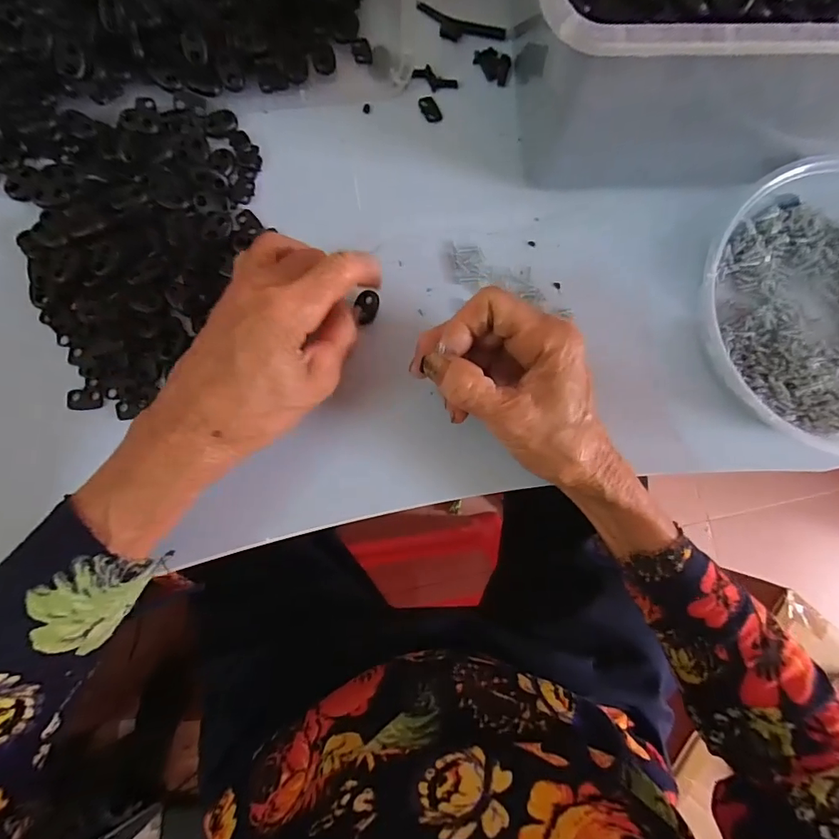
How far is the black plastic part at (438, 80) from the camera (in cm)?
32.3
